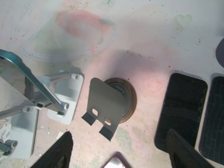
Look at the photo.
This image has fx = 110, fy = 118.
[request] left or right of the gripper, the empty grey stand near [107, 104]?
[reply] Left.
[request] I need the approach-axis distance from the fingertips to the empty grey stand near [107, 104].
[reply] 8.1cm.
